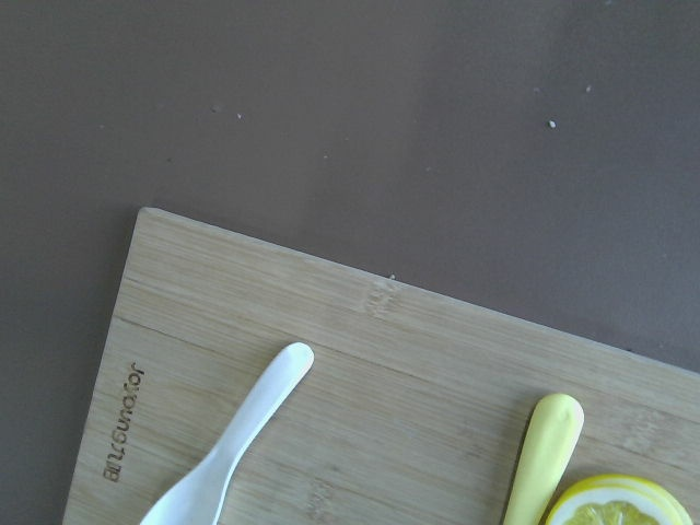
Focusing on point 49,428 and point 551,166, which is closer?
point 551,166

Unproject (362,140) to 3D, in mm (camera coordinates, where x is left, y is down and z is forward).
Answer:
(-6, -64, 269)

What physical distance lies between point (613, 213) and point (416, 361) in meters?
0.119

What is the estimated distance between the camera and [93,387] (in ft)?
1.001

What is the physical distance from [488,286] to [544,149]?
0.073 metres

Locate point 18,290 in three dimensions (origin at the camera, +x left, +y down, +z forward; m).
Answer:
(0.208, 0.018, 0.314)

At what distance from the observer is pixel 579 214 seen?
0.814ft

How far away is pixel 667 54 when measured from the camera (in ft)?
0.782

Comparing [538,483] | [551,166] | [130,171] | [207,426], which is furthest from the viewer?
[130,171]

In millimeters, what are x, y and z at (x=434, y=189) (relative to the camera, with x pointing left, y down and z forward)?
(-43, -37, 262)

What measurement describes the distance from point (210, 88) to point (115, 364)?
0.537 feet

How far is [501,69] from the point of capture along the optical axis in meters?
0.254

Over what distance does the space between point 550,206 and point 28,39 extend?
1.055ft

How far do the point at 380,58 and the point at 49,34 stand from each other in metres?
0.205

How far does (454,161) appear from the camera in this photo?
260 millimetres

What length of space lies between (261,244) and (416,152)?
94mm

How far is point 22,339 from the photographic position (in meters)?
0.315

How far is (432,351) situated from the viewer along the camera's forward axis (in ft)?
0.811

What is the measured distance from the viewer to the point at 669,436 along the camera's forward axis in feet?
0.745

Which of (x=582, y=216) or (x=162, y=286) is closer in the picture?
(x=582, y=216)

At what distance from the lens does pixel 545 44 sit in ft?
0.818

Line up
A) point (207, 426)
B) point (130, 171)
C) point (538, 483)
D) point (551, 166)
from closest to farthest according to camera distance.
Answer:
point (538, 483) < point (551, 166) < point (207, 426) < point (130, 171)
